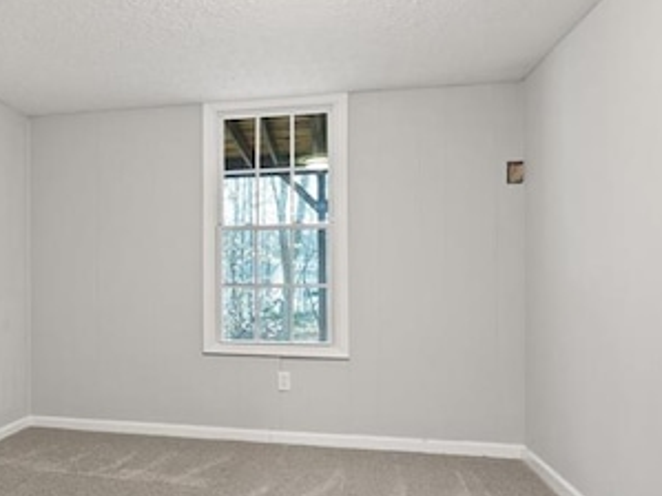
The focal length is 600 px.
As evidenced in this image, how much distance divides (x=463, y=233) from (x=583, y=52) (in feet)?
4.35

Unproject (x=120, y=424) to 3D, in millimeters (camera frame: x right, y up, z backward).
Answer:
(-1568, -1316, -4194)

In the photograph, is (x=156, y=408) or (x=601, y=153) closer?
(x=601, y=153)

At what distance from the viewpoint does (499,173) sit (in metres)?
4.28

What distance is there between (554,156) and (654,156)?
1.08 m

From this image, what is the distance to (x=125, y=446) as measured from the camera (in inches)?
150

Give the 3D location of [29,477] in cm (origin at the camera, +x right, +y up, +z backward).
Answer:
(-170, -130, -306)

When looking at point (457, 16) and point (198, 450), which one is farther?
point (198, 450)

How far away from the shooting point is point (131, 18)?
2.81 m

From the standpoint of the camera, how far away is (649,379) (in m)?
2.63

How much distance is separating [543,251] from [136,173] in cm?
270

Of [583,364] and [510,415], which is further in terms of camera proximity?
[510,415]

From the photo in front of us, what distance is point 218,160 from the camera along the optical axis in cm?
438

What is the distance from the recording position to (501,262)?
14.0 ft

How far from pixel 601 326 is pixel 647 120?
0.93 m

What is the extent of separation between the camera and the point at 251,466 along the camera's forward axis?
3.60m

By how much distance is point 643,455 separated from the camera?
2.67 meters

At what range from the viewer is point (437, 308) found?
426cm

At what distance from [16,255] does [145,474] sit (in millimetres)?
1947

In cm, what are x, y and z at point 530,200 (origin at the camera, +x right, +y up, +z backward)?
(115, 28, -415)

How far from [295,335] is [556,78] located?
218cm
